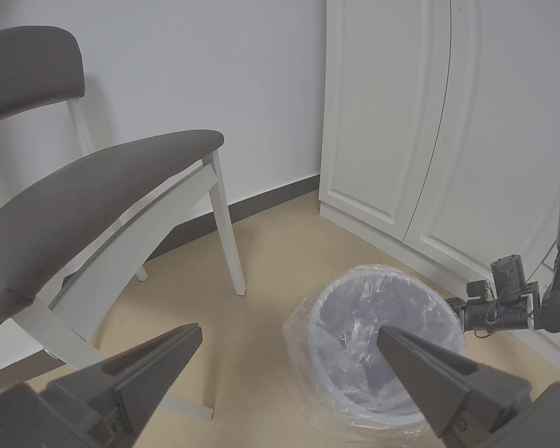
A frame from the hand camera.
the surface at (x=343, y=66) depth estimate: 20.2 inches
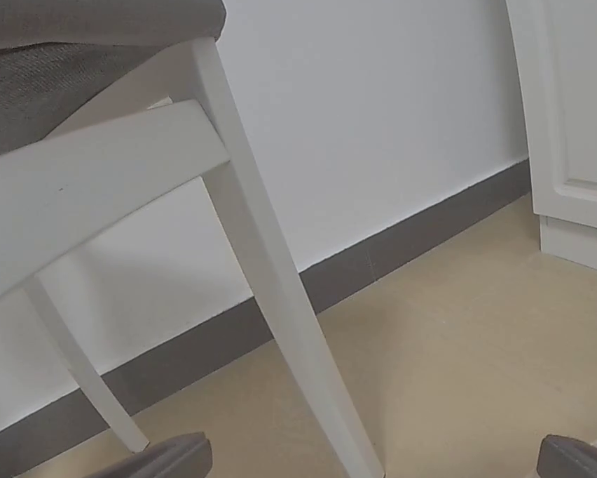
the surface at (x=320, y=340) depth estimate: 10.3 inches
